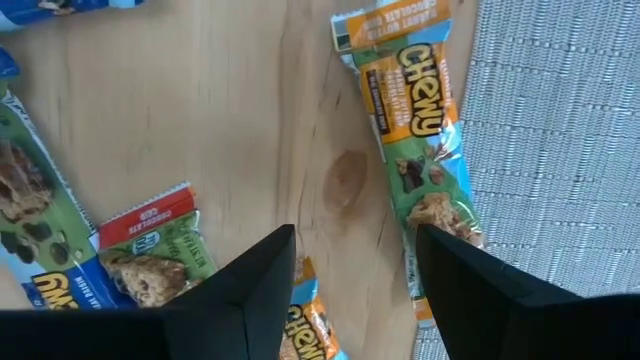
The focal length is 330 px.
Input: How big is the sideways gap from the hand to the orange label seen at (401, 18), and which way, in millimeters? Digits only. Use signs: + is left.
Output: -17
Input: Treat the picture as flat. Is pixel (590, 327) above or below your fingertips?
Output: below
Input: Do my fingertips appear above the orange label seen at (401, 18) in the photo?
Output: no
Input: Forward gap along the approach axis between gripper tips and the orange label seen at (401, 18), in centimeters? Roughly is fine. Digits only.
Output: 3
